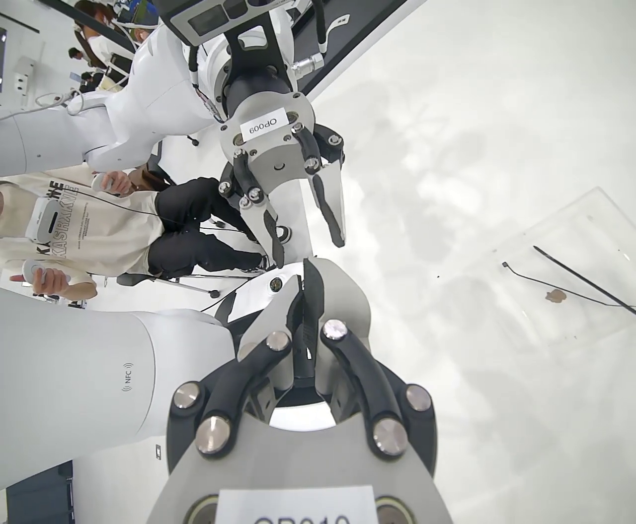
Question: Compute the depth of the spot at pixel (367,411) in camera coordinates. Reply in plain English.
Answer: The distance between the lens and the spot at pixel (367,411) is 6.4 cm.

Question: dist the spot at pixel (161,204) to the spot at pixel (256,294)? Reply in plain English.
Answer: The estimated distance from the spot at pixel (256,294) to the spot at pixel (161,204) is 57.1 cm.

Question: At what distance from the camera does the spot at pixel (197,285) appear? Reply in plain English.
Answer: Along the camera's viewing axis, the spot at pixel (197,285) is 158.4 cm out.

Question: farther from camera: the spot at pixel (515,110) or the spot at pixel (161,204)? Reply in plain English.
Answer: Of the spot at pixel (515,110) and the spot at pixel (161,204), the one with the larger depth is the spot at pixel (161,204).

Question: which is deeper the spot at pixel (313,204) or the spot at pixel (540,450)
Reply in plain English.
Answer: In this photo, of the spot at pixel (313,204) and the spot at pixel (540,450), the more distant one is the spot at pixel (313,204).

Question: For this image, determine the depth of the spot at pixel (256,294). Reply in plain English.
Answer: The z-distance from the camera to the spot at pixel (256,294) is 81.9 cm.

